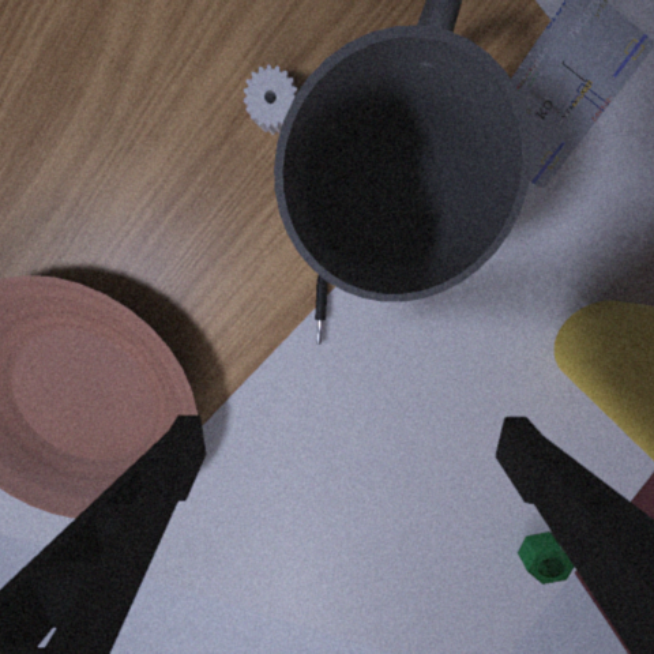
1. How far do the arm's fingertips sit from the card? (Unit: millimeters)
Approximately 229 mm.
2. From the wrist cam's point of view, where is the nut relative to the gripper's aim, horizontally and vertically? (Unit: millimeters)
160 mm right / 185 mm down.
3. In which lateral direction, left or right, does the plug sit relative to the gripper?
Left.
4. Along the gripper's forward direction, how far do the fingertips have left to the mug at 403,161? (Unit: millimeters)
Approximately 132 mm.
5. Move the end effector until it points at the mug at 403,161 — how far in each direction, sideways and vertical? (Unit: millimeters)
38 mm right / 92 mm up.
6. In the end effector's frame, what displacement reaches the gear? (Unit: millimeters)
39 mm left / 126 mm up / 126 mm forward.
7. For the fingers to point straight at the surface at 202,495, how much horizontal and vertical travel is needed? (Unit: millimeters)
110 mm left / 161 mm down.
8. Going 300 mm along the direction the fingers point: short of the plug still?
No.
